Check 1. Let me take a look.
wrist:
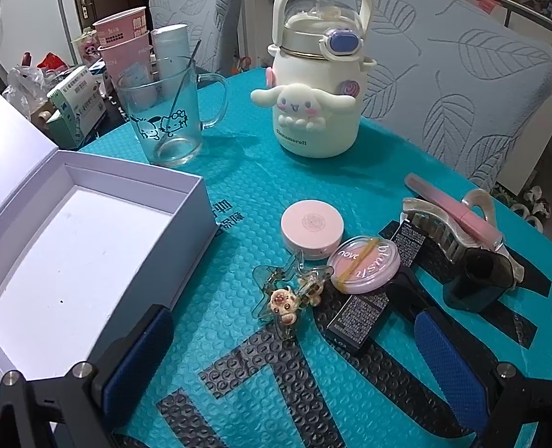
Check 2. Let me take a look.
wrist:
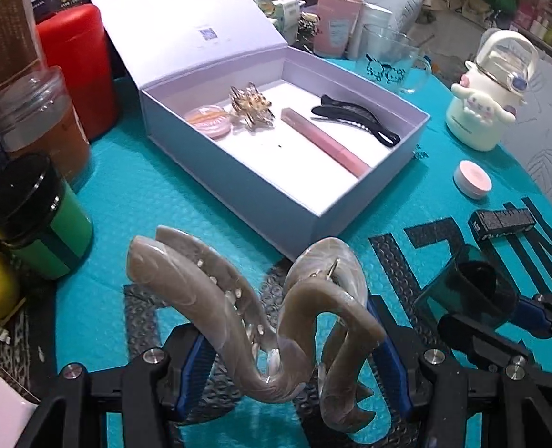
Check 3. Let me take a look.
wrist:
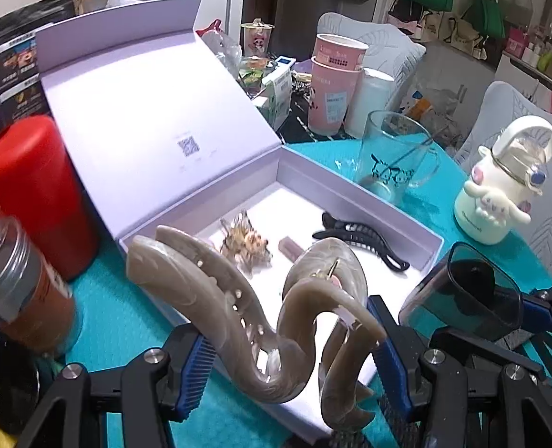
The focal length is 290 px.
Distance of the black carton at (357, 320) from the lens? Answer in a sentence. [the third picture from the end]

As far as I can tell, the black carton at (357, 320) is 179 mm from the camera.

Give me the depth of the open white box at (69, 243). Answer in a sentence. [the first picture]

From where the picture was taken, the open white box at (69, 243) is about 250 mm away.

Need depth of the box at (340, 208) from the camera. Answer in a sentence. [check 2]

Looking through the camera, the box at (340, 208) is about 199 mm away.

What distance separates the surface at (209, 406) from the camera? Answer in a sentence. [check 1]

The surface at (209, 406) lies at roughly 161 mm from the camera.

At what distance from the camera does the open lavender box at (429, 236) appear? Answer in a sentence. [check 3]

The open lavender box at (429, 236) lies at roughly 274 mm from the camera.

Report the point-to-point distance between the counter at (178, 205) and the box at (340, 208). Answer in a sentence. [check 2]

The distance of the counter at (178, 205) from the box at (340, 208) is about 134 mm.

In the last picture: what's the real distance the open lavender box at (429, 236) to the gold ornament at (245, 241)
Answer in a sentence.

Taking depth into account, the open lavender box at (429, 236) and the gold ornament at (245, 241) are 187 mm apart.

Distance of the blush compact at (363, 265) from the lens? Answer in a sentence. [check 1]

Relative to the camera, the blush compact at (363, 265) sits at a depth of 195 mm.

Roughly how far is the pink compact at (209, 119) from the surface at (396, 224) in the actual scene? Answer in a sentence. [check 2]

The 3D distance between the pink compact at (209, 119) and the surface at (396, 224) comes to 218 mm.

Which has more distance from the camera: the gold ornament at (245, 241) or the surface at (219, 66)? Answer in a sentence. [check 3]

Of the surface at (219, 66) and the gold ornament at (245, 241), the one with the larger depth is the surface at (219, 66).

